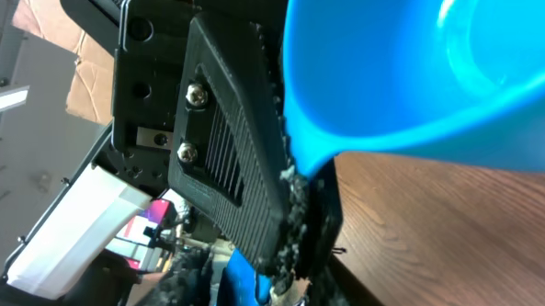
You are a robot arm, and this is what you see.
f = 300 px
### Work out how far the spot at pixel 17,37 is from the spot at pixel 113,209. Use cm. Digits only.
503.4

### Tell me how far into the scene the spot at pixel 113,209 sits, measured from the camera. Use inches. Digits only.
9.3

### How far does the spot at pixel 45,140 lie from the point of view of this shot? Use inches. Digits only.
157.4

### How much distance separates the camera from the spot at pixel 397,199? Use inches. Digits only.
20.1

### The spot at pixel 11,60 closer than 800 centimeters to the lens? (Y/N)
Y

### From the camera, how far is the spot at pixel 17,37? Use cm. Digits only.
378.5

